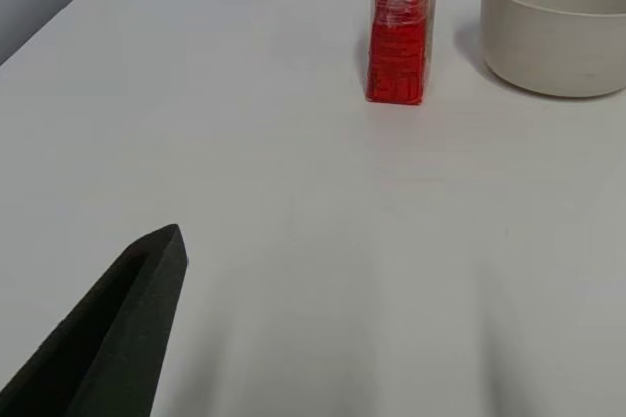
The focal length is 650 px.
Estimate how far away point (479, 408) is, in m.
0.223
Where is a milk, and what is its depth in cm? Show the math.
Location: (400, 16)
Endpoints: (371, 13), (432, 17)
Span in the image = sqrt((432 - 371)^2 + (17 - 13)^2) = 61 px
True span ≈ 3.4 cm
Distance from the camera = focal length * true span / span in the image = 650 * 3.4 / 61 = 36.2 cm
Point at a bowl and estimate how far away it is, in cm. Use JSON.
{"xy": [574, 22], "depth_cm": 35.3}
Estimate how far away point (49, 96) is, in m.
0.386
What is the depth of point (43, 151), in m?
0.339
